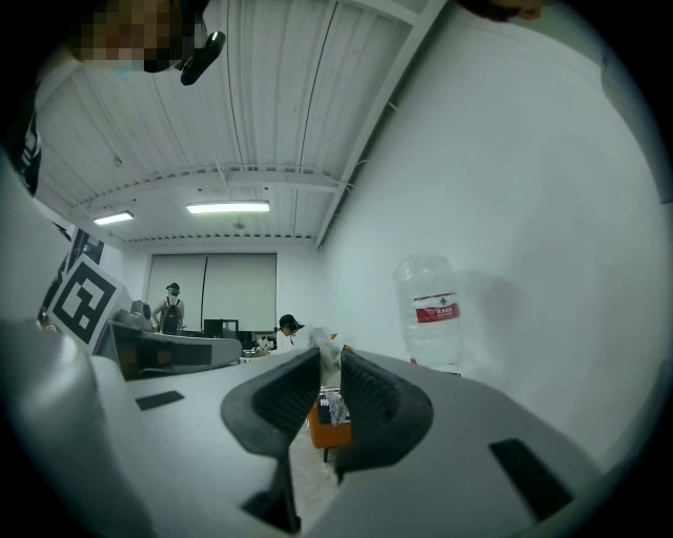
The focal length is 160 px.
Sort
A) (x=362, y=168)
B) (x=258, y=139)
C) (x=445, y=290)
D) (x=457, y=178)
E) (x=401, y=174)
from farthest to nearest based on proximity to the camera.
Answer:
1. (x=362, y=168)
2. (x=258, y=139)
3. (x=401, y=174)
4. (x=457, y=178)
5. (x=445, y=290)

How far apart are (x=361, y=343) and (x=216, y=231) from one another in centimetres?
338.3

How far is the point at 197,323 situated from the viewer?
2.604 metres

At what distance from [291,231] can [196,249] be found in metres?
2.236

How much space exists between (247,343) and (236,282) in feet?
4.215

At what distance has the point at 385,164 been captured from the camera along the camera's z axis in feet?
4.036

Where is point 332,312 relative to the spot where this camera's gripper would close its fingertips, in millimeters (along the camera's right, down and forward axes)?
(-38, 698, 2602)

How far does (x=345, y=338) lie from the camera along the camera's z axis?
7.002 ft

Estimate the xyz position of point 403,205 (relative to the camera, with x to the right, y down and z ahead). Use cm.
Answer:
(49.7, -47.1, 106.5)

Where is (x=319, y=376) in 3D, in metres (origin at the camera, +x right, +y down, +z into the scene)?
(-0.012, 0.076, 0.100)

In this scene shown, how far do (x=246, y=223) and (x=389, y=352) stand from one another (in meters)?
3.034

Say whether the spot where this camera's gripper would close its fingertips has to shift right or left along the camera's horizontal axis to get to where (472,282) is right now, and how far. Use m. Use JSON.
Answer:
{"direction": "right", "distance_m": 0.633}

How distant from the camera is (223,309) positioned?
283.3 cm

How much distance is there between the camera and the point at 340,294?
2.373m

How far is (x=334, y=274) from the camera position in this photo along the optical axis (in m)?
2.633

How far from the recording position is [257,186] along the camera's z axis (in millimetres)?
1909

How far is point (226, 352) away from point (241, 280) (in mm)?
3505

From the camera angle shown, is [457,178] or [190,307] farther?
[190,307]

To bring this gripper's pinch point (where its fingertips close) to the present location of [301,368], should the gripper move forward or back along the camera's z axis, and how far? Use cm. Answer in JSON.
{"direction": "back", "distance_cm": 2.2}

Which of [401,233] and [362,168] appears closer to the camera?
[401,233]

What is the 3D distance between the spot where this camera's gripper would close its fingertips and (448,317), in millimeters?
604

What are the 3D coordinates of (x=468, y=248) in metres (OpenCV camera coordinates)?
(0.625, -0.099, 0.615)

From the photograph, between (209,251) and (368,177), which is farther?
(209,251)

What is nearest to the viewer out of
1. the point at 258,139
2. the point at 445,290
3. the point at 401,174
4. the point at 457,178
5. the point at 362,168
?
the point at 445,290

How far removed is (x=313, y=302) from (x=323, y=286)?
1.242 ft

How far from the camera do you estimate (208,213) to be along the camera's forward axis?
87.76 inches

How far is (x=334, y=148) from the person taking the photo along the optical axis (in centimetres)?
153.5
